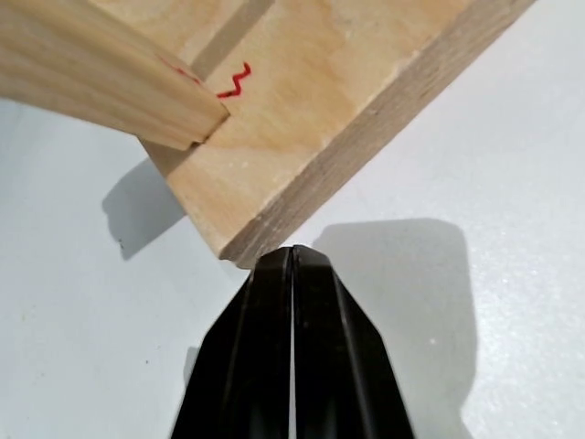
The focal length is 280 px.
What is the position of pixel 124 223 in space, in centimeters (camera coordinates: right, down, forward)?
(-8.5, -0.6, 14.1)

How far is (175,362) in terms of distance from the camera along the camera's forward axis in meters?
0.112

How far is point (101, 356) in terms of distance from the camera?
0.128m

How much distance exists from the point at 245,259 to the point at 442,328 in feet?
0.227

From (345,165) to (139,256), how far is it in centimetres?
10.3

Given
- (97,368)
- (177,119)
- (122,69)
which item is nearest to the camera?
(122,69)

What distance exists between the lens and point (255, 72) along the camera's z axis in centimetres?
10.0

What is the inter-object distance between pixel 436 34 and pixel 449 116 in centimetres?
2.6

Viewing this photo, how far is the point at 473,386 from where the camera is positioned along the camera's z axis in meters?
0.077

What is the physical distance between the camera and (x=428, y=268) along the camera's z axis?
0.295 ft

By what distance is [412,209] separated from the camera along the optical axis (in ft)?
0.313

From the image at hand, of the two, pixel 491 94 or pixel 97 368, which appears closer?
pixel 491 94

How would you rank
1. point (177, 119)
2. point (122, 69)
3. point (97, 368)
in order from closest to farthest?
point (122, 69) < point (177, 119) < point (97, 368)

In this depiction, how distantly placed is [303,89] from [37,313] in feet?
0.596

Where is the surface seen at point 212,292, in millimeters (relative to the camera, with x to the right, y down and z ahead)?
(-31, 22, 110)

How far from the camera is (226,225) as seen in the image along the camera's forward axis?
96mm

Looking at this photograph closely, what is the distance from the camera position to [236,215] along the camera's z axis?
95 millimetres

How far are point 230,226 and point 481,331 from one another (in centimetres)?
8.3

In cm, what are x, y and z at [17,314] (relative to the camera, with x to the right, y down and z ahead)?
(-16.0, 4.6, 16.0)

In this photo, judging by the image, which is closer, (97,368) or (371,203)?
(371,203)

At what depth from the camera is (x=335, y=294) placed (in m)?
0.074
